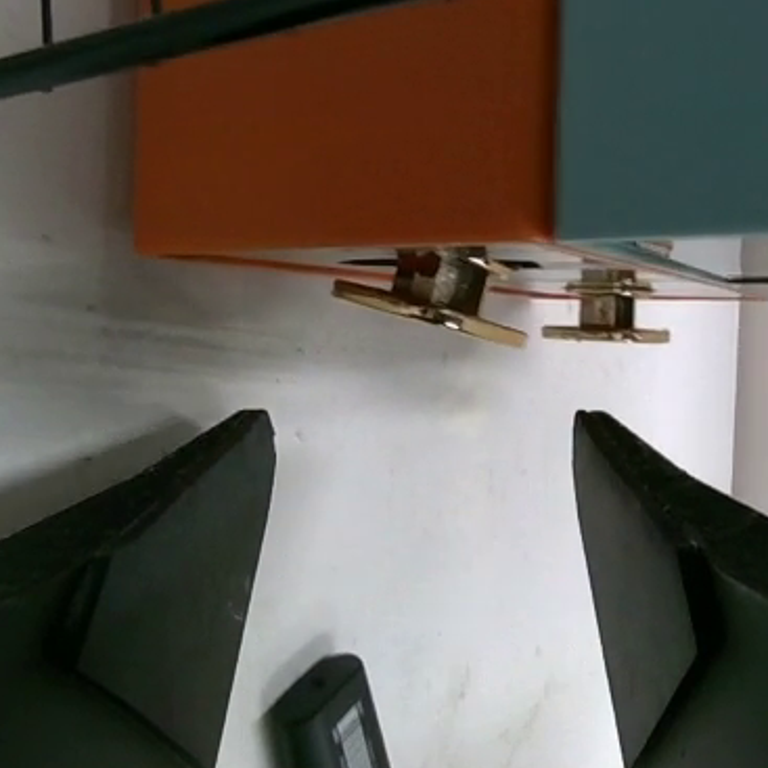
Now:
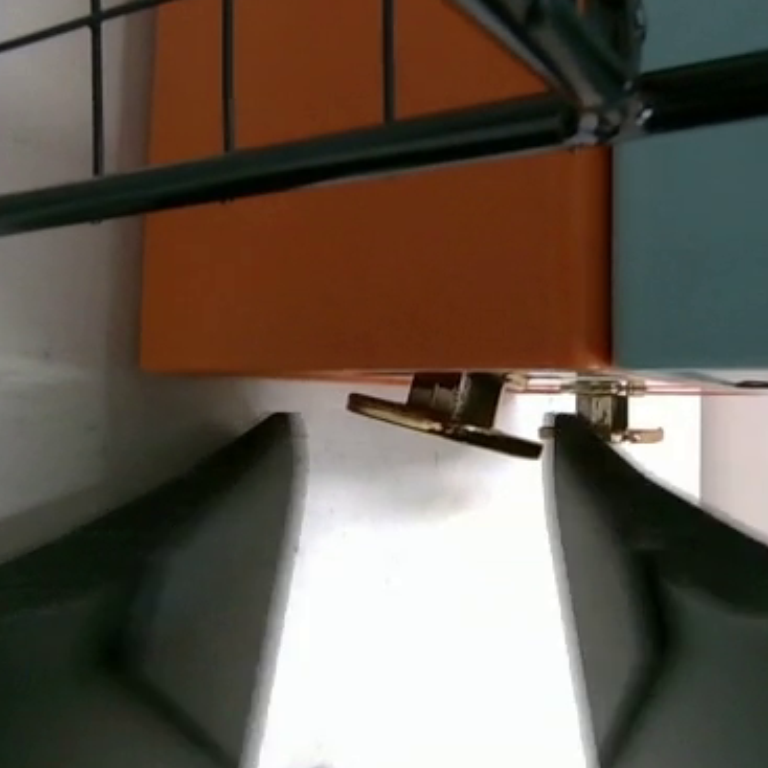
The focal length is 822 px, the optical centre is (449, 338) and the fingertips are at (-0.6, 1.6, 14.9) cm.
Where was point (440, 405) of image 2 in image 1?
[421, 292]
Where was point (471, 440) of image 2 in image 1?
[453, 324]
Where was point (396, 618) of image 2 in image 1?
[402, 505]
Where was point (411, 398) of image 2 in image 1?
[395, 287]
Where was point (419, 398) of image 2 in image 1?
[401, 286]
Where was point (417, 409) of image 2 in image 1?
[398, 294]
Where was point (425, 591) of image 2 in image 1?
[432, 481]
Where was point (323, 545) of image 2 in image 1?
[326, 432]
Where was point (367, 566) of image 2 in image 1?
[371, 454]
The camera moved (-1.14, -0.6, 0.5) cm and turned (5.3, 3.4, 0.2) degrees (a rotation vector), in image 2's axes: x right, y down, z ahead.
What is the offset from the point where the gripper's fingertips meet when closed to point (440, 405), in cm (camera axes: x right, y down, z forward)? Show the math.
Match in image 1: (421, 292)
Lens distortion: small
Corrected for the turn = (421, 292) rotated by (-5.3, -3.4, -0.2) degrees = (372, 368)
Parallax in x = 372 − 440 = -68 px
Pixels from centre = 372 − 449 = -77 px
Depth = (focal length × move right − pixels from centre × move ahead) / parallax = (822 × (-1.14) − (-77) × 0.5) / (-68) = (-937.08 − (-38.5)) / (-68) = -898.58 / (-68) = 13.2 cm
Right of the camera = (x − centre x) × depth / focal length = (440 − 449) × 13.2 / 822 = -0.1 cm
Down from the camera = (y − centre y) × depth / focal length = (405 − 338) × 13.2 / 822 = 1.1 cm
Offset = (right, down, depth) − fingertips = (-0.1, 1.1, 13.2) − (-0.6, 1.6, 14.9) = (0.5, -0.5, -1.7) cm
Is that point where the fingertips would close? maybe
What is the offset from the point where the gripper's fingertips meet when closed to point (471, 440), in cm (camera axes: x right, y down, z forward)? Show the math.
Match in image 1: (453, 324)
Lens distortion: small
Corrected for the turn = (453, 324) rotated by (-5.3, -3.4, -0.2) degrees = (404, 400)
Parallax in x = 404 − 471 = -67 px
Pixels from centre = 404 − 449 = -45 px
Depth = (focal length × move right − pixels from centre × move ahead) / parallax = (822 × (-1.14) − (-45) × 0.5) / (-67) = (-937.08 − (-22.5)) / (-67) = -914.58 / (-67) = 13.7 cm
Right of the camera = (x − centre x) × depth / focal length = (471 − 449) × 13.7 / 822 = 0.4 cm
Down from the camera = (y − centre y) × depth / focal length = (440 − 338) × 13.7 / 822 = 1.7 cm
Offset = (right, down, depth) − fingertips = (0.4, 1.7, 13.7) − (-0.6, 1.6, 14.9) = (1.0, 0.1, -1.2) cm
Is that point where the fingertips would close? yes
